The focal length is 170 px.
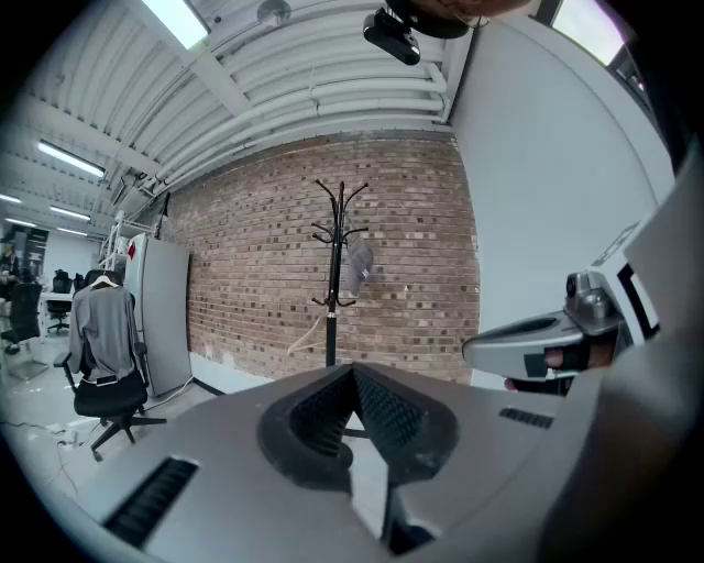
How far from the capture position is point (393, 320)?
3.624ft

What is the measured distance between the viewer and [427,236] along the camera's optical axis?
1.104 m

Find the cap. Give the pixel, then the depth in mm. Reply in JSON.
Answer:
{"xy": [359, 264], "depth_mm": 776}

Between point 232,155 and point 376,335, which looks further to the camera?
point 232,155

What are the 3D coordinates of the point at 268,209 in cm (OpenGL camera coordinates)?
(-72.4, 62.9, -131.7)

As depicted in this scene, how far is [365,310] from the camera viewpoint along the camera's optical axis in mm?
1138

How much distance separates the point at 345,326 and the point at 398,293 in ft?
1.432

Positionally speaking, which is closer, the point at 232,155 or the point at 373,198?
the point at 373,198

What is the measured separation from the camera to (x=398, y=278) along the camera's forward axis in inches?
43.99

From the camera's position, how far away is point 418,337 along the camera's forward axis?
1.072m

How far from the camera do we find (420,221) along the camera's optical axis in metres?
1.118

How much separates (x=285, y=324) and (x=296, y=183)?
3.956 feet

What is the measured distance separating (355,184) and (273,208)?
29.02 inches

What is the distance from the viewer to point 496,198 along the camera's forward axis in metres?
0.813

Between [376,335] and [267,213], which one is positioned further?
[267,213]

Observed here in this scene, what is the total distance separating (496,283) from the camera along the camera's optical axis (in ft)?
2.841

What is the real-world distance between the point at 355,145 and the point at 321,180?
0.467 meters

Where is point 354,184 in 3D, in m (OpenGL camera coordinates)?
(0.031, 0.767, -1.211)
